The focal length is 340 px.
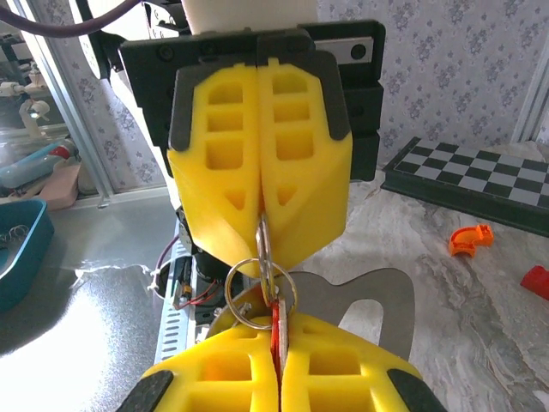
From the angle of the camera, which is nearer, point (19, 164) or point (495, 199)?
point (495, 199)

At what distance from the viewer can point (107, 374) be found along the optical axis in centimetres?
41.2

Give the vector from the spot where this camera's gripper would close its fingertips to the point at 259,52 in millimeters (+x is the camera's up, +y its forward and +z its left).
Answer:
(87, 18, 6)

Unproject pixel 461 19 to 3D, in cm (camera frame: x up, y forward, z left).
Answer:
(37.9, 67.1, -37.7)

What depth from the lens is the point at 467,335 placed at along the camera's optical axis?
16.12 inches

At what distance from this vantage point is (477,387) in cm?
35.9

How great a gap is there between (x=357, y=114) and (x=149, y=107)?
0.09m

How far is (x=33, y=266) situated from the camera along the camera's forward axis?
549 millimetres

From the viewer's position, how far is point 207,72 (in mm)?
107

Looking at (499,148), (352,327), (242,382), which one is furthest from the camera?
(499,148)

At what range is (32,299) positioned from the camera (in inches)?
20.38

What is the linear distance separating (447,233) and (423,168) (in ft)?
0.50

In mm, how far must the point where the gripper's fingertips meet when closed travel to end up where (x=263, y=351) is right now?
22

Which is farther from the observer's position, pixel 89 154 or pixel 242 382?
pixel 89 154

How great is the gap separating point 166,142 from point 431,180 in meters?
0.58

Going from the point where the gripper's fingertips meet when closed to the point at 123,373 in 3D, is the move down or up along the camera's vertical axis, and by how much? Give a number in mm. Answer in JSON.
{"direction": "down", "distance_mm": 172}

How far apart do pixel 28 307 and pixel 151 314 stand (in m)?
0.20

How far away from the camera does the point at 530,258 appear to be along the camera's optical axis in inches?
19.59

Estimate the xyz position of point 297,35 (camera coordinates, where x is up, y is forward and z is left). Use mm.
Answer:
(59, 116, -7)

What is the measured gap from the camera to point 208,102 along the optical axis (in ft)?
0.33

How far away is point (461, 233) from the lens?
0.54m

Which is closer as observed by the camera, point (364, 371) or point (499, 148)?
point (364, 371)

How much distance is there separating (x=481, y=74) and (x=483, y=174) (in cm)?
27.7

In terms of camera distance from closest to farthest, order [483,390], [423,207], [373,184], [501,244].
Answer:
[483,390] → [501,244] → [423,207] → [373,184]

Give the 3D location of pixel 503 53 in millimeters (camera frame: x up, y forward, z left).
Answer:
(334, 724, -497)

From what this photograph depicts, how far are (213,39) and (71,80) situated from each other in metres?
0.66

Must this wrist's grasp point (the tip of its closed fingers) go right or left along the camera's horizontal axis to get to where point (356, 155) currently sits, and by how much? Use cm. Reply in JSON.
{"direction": "right", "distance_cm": 3.5}
